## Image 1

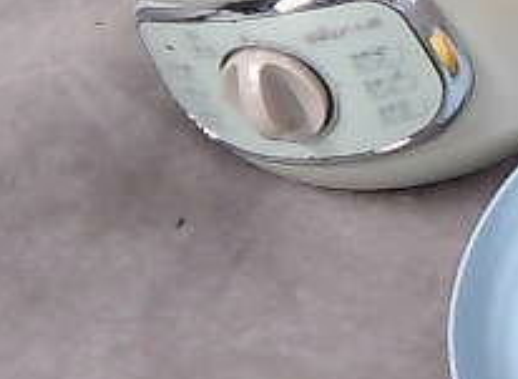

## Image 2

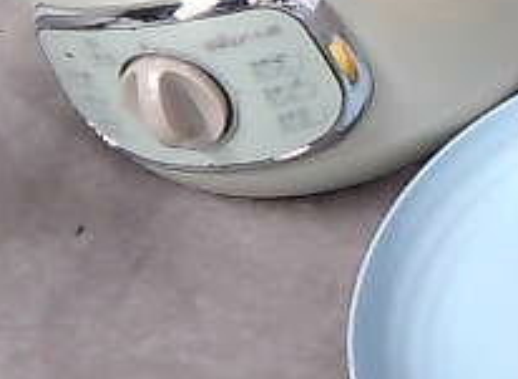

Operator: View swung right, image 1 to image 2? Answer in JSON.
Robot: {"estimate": "yes"}
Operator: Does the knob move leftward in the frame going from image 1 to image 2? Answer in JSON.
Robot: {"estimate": "yes"}
